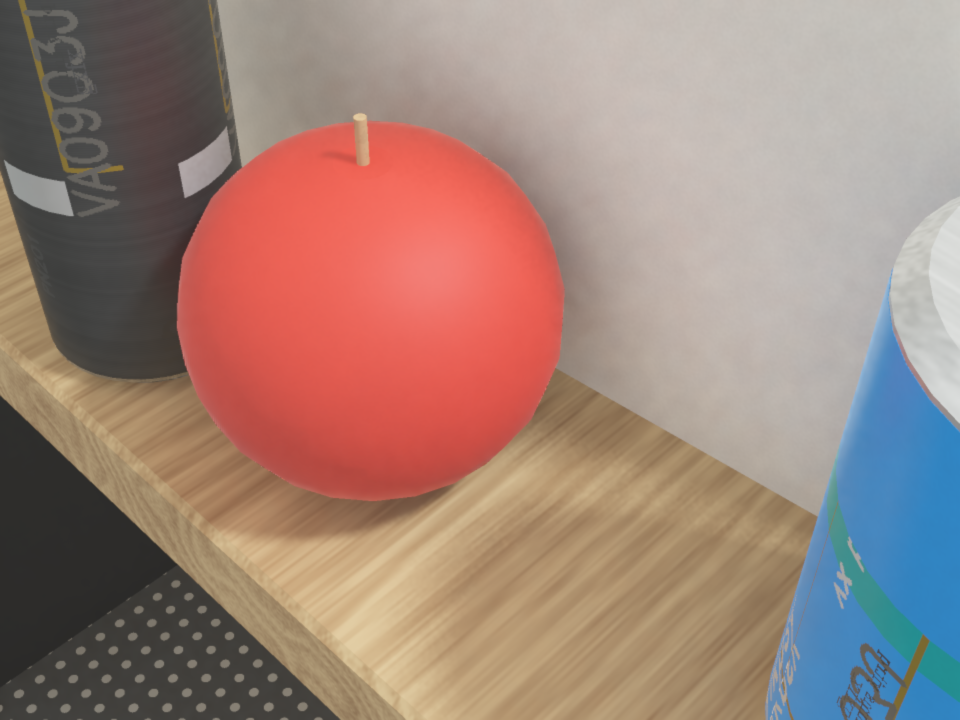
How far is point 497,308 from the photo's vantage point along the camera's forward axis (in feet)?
0.772

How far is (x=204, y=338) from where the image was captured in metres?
0.240

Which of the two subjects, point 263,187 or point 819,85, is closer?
point 819,85

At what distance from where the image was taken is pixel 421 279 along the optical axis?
8.99 inches

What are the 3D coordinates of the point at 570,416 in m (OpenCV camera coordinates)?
(0.022, 0.014, 0.296)

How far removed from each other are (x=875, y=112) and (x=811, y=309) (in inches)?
1.80

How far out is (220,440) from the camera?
11.41 inches

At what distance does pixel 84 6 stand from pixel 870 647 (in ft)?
0.583

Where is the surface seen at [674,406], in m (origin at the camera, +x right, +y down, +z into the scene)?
(0.045, 0.011, 0.286)

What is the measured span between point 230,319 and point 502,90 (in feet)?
0.265

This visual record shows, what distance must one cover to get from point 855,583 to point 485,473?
11.6cm

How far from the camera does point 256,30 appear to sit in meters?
0.317

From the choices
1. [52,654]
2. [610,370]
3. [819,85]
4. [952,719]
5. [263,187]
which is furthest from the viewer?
[52,654]

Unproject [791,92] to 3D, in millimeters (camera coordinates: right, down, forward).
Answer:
(55, -48, 220)

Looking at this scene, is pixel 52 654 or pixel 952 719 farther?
pixel 52 654

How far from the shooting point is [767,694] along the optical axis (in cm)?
23.4

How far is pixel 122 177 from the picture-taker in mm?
259

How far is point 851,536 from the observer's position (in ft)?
0.588

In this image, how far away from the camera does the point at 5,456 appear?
824 mm

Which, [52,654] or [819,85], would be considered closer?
[819,85]

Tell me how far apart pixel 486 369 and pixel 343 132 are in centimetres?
5.8

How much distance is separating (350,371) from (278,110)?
12.6cm

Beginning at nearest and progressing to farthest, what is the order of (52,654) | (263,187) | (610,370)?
1. (263,187)
2. (610,370)
3. (52,654)
